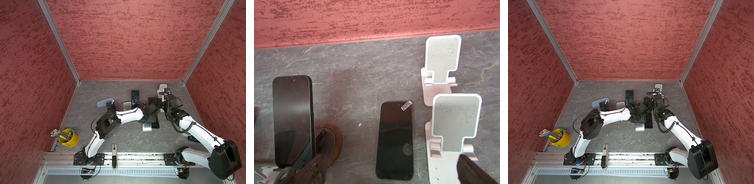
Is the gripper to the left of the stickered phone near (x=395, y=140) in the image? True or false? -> True
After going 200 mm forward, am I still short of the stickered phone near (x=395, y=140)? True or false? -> False
